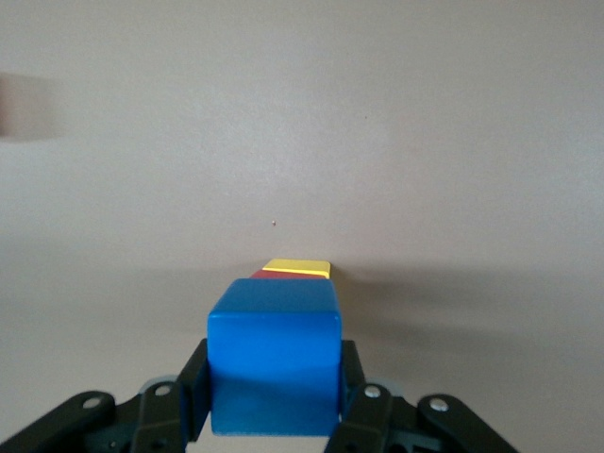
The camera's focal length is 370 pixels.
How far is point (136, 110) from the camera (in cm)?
31.2
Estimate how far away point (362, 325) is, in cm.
30.7
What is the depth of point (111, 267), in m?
0.324
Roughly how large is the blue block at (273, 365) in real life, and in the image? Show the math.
True size ≈ 6.5 cm
Edges: (273, 434), (275, 279)
Apparent size = sqrt((275 - 273)^2 + (434 - 279)^2) = 155 px
